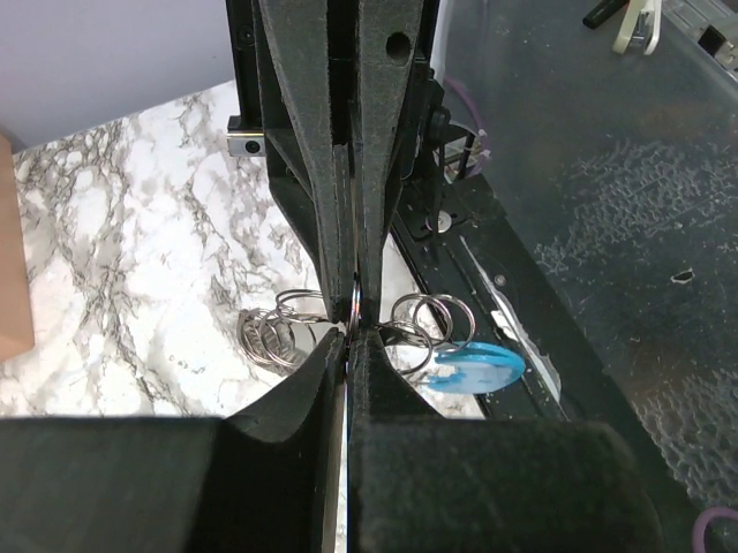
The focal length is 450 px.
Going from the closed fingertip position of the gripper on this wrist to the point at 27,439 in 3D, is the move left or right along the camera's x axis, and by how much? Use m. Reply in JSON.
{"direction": "left", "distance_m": 0.018}

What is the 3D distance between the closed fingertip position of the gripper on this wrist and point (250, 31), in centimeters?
10.8

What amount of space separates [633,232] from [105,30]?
2.252 feet

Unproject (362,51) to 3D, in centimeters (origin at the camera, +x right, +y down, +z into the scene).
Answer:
(-0.3, -6.5, 12.7)

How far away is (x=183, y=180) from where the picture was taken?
575 millimetres

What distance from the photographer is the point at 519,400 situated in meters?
0.443

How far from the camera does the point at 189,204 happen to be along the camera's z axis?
559 mm

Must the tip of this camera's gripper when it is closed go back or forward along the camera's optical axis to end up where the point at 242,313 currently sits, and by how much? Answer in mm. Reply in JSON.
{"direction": "forward", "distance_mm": 307}

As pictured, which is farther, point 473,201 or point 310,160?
point 473,201

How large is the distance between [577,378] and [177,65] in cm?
65.5

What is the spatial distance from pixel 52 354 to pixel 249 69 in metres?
0.466

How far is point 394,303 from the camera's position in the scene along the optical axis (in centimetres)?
48.8

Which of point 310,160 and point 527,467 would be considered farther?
point 310,160

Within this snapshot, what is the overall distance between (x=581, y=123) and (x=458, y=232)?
232 millimetres

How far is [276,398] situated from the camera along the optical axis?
88 mm

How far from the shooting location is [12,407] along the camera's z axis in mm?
464

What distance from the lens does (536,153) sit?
562mm

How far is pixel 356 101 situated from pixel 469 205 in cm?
42.0

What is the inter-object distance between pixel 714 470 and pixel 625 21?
57.3 cm

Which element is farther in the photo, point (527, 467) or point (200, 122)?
point (200, 122)

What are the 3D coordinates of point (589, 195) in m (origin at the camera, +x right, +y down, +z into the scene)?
(0.257, -0.104, 0.533)

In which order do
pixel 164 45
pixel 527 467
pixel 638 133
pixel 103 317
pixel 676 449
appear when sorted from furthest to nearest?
pixel 164 45, pixel 638 133, pixel 103 317, pixel 676 449, pixel 527 467

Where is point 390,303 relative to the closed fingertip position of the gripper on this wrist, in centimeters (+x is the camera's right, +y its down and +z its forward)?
(2.6, 0.4, 34.2)

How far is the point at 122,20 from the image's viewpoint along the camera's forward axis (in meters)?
0.560

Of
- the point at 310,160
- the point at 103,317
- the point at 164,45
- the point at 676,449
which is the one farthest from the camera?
the point at 164,45

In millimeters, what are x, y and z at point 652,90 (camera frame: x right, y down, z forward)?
(371, -256, 595)

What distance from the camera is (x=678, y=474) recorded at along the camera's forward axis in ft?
1.333
